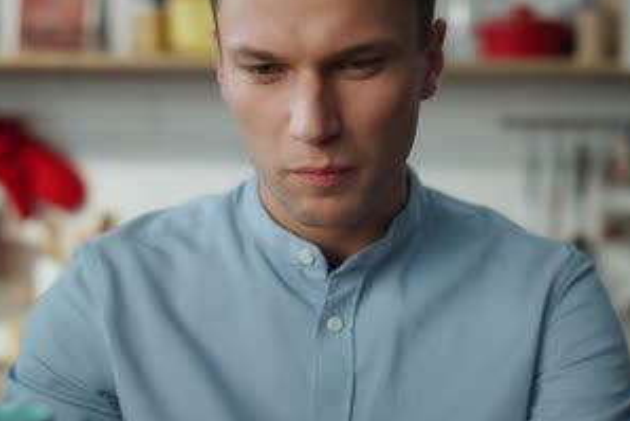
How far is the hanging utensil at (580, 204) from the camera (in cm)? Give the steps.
Opposite edges: (582, 143), (580, 250)
True span ≈ 32.5 cm
Span in the image = sqrt((582 - 580)^2 + (250 - 143)^2) = 107 px
Focal length ≈ 910 px
Depth = focal length * true span / span in the image = 910 * 32.5 / 107 = 276.4 cm
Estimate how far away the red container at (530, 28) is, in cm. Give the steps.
Opposite edges: (475, 33), (573, 30)
True span ≈ 27.1 cm
Span in the image = sqrt((573 - 475)^2 + (33 - 30)^2) = 98 px
Depth = focal length * true span / span in the image = 910 * 27.1 / 98 = 251.6 cm
